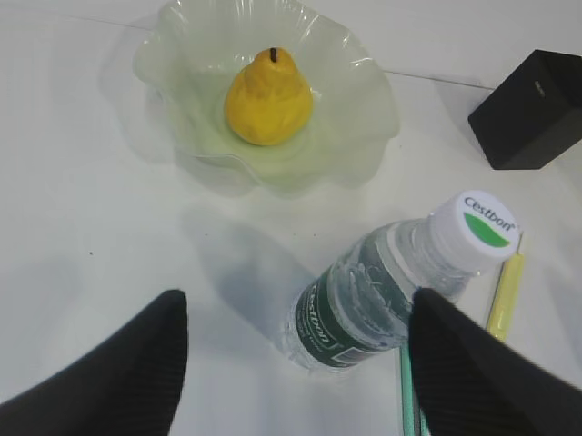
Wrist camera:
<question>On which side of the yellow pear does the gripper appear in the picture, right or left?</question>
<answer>right</answer>
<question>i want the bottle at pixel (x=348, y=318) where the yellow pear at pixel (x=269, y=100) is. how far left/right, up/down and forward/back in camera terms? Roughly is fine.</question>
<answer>0.05m to the left, 0.14m up, 0.11m forward</answer>
